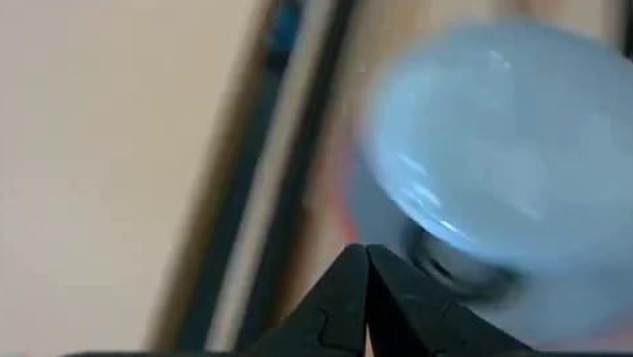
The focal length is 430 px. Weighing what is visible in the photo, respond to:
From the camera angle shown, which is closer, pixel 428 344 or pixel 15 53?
pixel 428 344

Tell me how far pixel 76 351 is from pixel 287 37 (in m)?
0.283

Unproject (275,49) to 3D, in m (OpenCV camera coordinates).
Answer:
(-0.032, -0.103, 0.349)

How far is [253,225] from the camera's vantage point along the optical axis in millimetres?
304

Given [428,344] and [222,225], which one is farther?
[222,225]

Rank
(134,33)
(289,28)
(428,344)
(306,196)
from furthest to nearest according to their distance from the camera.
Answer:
(134,33), (289,28), (306,196), (428,344)

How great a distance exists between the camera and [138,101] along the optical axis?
0.367 m

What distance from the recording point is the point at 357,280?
8.2 centimetres

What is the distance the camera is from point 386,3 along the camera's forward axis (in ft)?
1.110

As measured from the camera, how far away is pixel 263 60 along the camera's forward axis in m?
0.352

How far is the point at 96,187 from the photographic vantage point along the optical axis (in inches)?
13.80

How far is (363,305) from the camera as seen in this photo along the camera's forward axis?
71 millimetres

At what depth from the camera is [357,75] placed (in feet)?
1.071

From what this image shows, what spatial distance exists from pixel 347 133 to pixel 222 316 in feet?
0.507

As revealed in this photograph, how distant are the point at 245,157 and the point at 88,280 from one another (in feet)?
0.492

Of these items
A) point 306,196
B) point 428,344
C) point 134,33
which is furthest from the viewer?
point 134,33

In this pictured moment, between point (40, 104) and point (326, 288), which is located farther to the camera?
point (40, 104)

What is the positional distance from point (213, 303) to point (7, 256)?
0.190 meters

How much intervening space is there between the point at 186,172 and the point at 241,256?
8.1 centimetres

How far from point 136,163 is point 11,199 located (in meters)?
0.125

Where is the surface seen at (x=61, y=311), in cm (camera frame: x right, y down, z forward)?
(-19.1, 10.0, 32.3)

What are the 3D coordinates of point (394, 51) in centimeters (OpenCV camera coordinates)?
(5.8, -9.5, 32.4)

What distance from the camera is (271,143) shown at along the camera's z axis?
12.62 inches
